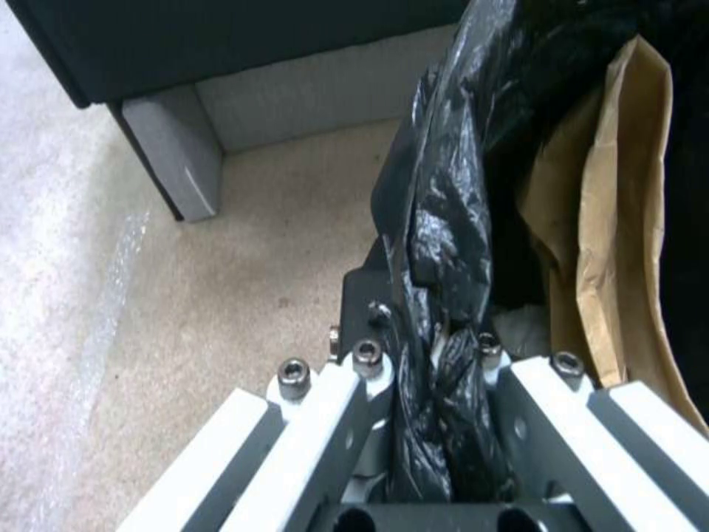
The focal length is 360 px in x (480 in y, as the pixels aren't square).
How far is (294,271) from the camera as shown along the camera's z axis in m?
0.483

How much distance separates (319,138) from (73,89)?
32.9cm

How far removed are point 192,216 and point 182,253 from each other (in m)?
0.043

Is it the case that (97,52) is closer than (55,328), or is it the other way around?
(97,52)

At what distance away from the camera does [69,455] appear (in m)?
0.398

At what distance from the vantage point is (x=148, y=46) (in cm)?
36.7

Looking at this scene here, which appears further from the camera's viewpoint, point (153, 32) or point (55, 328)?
point (55, 328)

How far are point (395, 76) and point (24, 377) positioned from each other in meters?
0.591

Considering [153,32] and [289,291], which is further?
[289,291]

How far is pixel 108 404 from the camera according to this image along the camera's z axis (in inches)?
16.59

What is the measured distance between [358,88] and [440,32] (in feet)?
0.431

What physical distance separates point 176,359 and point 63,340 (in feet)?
0.578

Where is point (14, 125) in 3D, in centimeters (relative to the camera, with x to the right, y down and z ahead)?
(-70.5, -22.3, 72.9)

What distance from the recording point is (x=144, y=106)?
414 millimetres

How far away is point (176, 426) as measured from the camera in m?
0.399

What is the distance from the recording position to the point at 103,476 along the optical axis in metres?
0.383

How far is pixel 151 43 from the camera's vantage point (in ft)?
1.198

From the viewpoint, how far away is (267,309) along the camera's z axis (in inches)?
18.00

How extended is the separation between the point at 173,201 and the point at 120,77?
0.496 ft

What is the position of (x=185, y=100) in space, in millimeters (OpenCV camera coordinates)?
(-227, -169, 475)

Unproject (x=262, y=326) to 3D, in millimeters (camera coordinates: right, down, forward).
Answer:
(-114, 55, 446)
